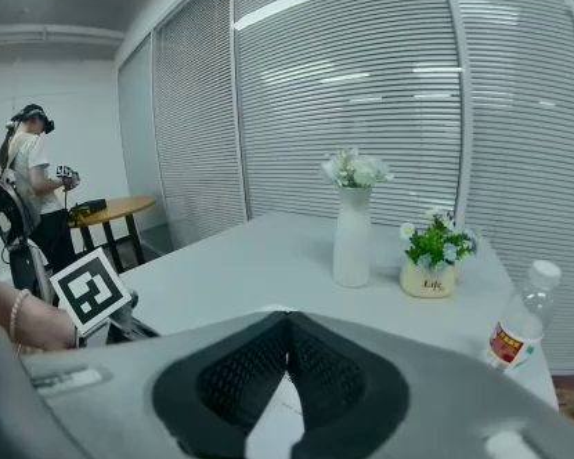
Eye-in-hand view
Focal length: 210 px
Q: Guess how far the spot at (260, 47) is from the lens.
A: About 0.882 m.
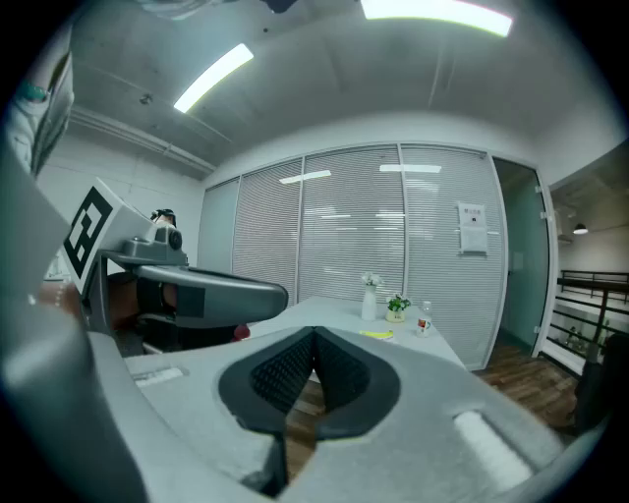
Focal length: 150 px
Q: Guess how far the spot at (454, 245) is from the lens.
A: About 1.112 m.
